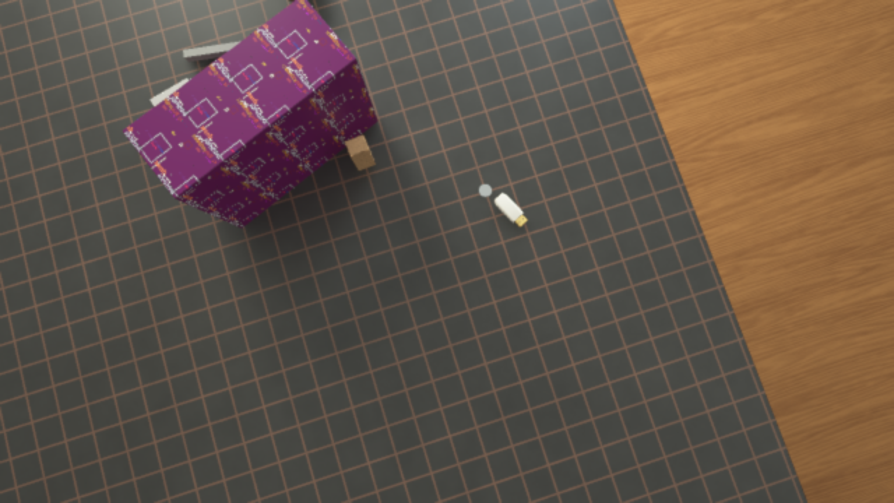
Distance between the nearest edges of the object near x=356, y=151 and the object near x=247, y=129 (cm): 1.9
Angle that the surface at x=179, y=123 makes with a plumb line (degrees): 90
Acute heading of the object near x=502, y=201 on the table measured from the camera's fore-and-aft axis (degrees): 42
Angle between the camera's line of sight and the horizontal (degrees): 83
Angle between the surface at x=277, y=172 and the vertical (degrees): 0
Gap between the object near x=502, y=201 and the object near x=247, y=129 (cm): 20.3
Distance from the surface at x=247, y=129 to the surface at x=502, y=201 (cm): 34.3
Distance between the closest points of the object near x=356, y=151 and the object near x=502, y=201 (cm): 17.6
